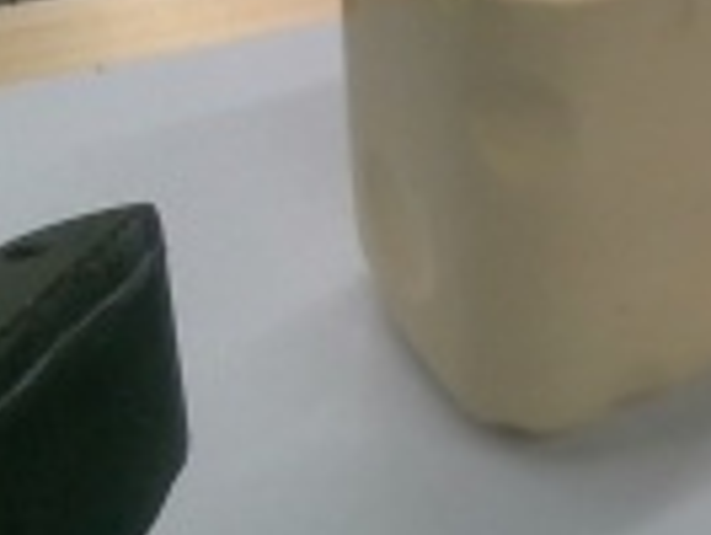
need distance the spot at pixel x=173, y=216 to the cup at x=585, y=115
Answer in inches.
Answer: 6.1 in
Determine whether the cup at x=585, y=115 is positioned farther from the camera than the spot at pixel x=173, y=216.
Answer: no
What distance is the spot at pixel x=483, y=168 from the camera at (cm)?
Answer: 20.3 cm
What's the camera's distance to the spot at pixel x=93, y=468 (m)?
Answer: 0.084 m
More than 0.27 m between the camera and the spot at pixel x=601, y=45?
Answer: no
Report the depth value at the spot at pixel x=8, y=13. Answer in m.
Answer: 0.459 m
